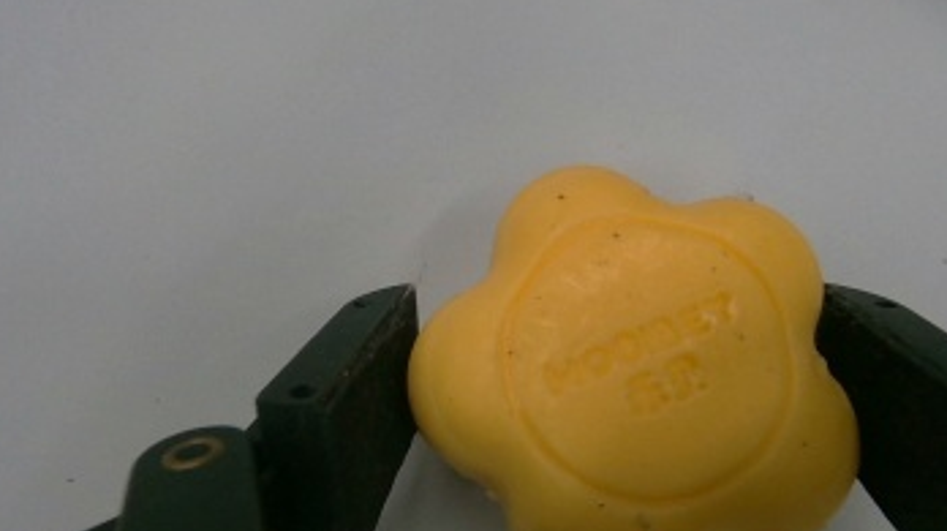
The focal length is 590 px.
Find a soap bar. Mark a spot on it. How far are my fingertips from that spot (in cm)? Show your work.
Where the fingertips would meet: pixel (603, 328), depth ≈ 11.4 cm
Soap bar: pixel (627, 393), depth ≈ 7.7 cm
Forward = object depth - fingertip depth = 7.7 - 11.4 = -3.7 cm
Right of the fingertips ≈ 0.0 cm
Down from the fingertips ≈ 0.6 cm
Straight-line distance = √(forward² + right² + down²) = √((-3.7)² + 0.0² + 0.6²) = 3.7 cm
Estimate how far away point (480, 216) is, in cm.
12.2
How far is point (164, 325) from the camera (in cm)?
11.3
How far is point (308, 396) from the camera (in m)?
0.066
